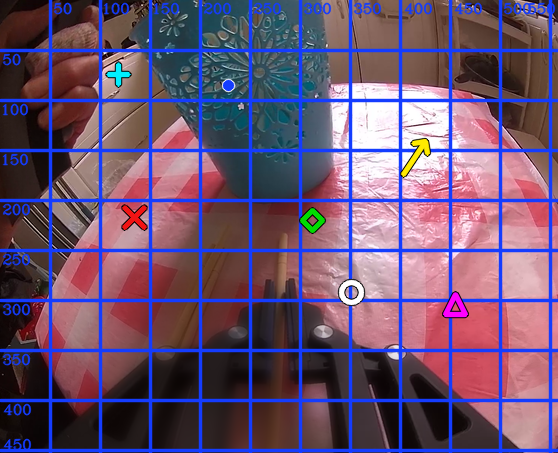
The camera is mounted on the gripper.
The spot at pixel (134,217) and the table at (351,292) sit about two hundred thirty millimetres from each other.
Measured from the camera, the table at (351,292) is one hundred eighteen millimetres away.
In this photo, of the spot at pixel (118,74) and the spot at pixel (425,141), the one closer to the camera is the spot at pixel (425,141).
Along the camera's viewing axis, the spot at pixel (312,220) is one hundred fifty-nine millimetres out.
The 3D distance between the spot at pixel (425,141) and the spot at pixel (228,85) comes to one hundred eighty-five millimetres.
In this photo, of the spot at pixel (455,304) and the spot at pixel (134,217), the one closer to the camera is the spot at pixel (455,304).
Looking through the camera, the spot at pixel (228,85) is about one hundred four millimetres away.
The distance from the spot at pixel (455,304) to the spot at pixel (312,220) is one hundred seven millimetres.
